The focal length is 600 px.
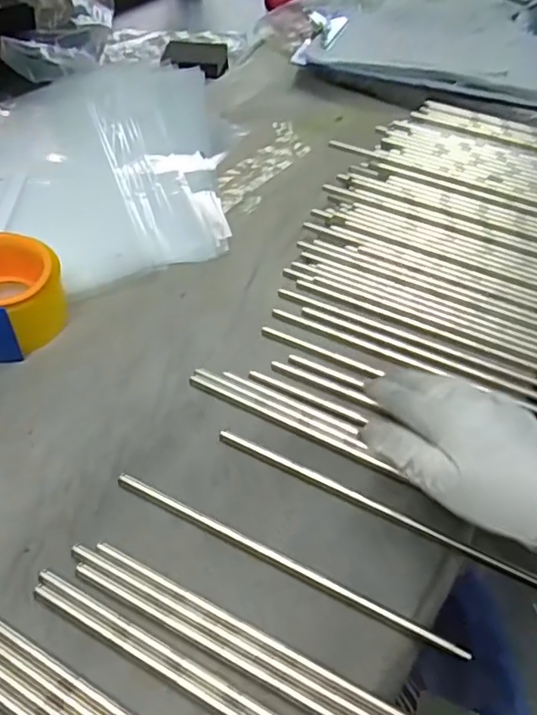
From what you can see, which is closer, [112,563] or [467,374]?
[112,563]

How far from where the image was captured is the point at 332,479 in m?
0.389

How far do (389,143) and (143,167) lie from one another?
25.4 centimetres

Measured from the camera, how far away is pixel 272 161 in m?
0.668

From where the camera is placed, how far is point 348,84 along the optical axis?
785 mm

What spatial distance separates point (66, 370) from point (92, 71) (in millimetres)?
469

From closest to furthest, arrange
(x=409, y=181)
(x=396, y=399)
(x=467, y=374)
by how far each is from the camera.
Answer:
1. (x=396, y=399)
2. (x=467, y=374)
3. (x=409, y=181)

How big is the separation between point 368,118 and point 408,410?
49.9 cm

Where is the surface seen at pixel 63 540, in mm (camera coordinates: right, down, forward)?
(-121, 108, 353)

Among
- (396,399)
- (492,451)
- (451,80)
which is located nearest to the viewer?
(492,451)

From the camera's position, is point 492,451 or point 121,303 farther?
point 121,303

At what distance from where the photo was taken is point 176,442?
0.408 metres

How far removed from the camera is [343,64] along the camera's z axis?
73.5 centimetres

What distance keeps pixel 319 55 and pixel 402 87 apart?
0.108 meters

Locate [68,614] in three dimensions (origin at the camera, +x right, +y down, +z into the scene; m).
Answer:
(-0.109, 0.139, 0.324)

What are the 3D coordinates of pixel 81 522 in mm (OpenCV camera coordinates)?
(-113, 100, 362)

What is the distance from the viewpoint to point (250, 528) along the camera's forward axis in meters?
0.364

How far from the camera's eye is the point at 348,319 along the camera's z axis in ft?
1.629

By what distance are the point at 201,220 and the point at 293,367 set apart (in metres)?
0.202

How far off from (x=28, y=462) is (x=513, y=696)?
848 millimetres

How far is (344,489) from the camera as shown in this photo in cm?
38.5

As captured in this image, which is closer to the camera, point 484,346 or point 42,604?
point 42,604

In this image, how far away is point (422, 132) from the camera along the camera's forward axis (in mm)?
624
